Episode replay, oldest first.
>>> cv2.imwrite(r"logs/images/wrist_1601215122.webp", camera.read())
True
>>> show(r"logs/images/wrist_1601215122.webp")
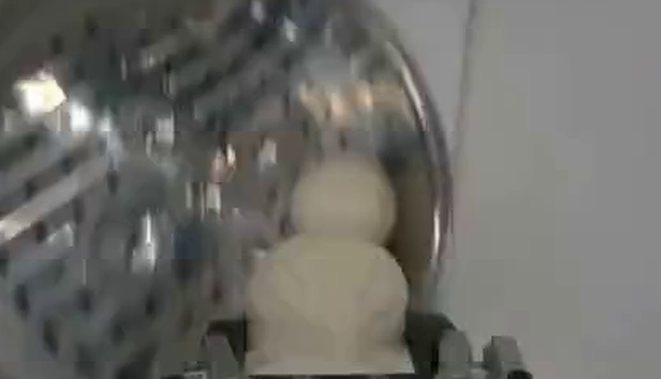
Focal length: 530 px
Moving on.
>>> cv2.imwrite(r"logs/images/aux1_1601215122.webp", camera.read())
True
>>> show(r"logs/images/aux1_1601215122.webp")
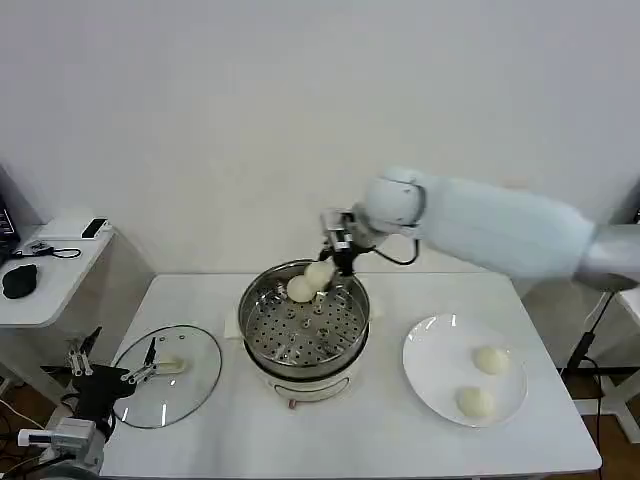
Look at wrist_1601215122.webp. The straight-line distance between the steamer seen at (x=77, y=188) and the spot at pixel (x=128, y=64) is 0.09 m.
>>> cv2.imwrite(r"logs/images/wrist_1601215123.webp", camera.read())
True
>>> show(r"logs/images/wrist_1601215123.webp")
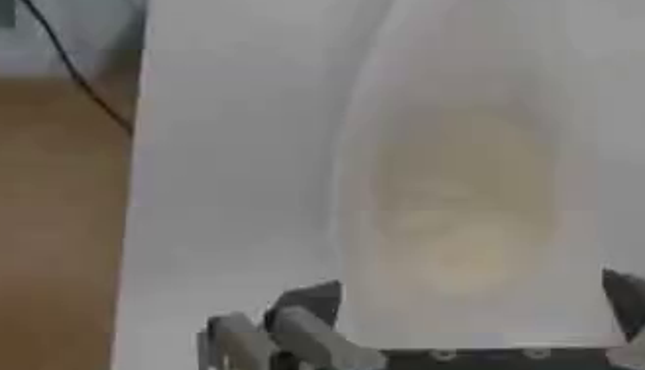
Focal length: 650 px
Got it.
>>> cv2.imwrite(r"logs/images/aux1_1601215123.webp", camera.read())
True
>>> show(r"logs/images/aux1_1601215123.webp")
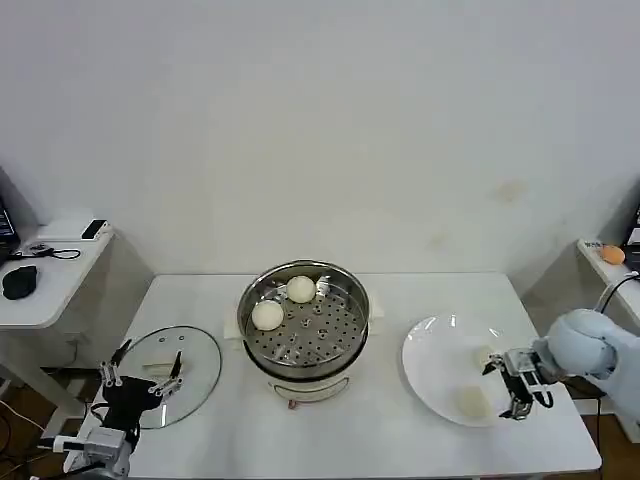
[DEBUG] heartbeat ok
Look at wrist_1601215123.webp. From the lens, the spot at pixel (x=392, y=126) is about 0.29 m away.
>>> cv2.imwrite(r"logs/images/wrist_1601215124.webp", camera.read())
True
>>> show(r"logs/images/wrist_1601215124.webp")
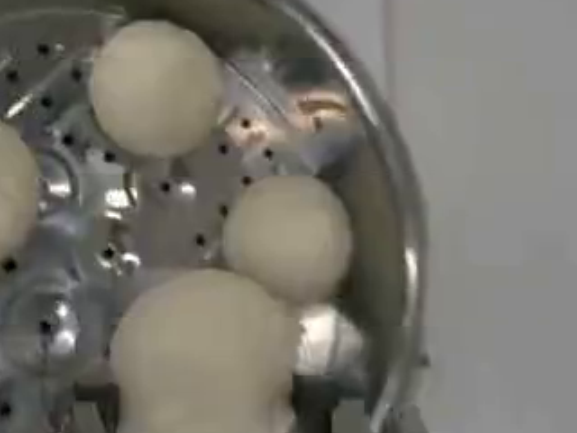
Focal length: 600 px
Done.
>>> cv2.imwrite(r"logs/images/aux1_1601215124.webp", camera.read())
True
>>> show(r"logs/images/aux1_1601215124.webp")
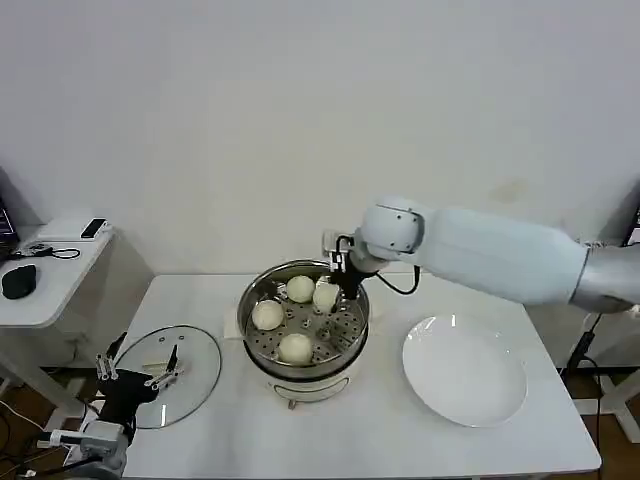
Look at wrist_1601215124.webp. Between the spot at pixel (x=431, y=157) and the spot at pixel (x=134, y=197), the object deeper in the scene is the spot at pixel (x=431, y=157).
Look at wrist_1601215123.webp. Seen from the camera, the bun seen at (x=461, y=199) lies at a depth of 0.30 m.
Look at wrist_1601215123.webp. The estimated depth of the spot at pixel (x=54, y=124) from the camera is 1.04 m.
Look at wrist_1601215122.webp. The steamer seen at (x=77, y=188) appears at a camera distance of 0.30 m.
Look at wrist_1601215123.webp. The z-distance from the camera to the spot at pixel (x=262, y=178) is 0.31 m.
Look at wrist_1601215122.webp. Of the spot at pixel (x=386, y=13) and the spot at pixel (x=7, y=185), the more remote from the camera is the spot at pixel (x=386, y=13).
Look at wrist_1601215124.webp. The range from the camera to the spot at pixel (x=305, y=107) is 0.36 m.
